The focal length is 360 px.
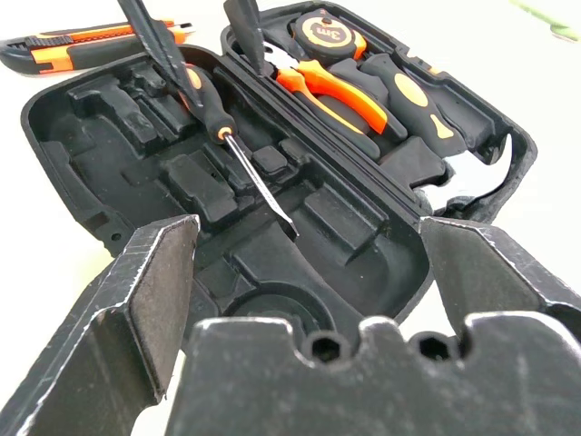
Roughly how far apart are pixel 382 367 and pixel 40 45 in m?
0.325

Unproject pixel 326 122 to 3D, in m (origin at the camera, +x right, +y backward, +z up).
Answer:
(0.027, -0.244, 0.064)

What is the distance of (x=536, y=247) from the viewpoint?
9.02 inches

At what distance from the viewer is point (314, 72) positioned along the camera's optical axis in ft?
0.905

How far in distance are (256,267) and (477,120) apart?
0.219m

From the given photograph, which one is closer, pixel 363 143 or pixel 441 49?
pixel 363 143

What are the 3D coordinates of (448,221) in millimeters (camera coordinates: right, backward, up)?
(43, -96, -1)

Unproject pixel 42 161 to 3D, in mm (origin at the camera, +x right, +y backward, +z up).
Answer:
(-134, -194, 30)

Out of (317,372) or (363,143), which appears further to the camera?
(363,143)

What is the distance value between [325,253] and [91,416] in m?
0.164

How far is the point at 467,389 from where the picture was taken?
0.050 metres

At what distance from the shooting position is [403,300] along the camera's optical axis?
0.194 m

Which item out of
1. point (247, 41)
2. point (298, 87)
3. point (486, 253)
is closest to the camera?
point (486, 253)

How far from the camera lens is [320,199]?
0.746ft

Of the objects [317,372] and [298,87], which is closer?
[317,372]

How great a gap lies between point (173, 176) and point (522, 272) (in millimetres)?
183

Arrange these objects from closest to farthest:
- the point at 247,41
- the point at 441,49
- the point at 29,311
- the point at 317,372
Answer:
the point at 317,372, the point at 29,311, the point at 247,41, the point at 441,49

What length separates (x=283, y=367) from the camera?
0.174 feet

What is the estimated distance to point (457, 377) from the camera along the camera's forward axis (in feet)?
0.169

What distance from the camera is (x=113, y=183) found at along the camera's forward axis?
21.8 centimetres

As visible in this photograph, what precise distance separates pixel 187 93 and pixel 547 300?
21.0 centimetres

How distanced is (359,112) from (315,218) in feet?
0.327

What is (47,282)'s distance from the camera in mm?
189
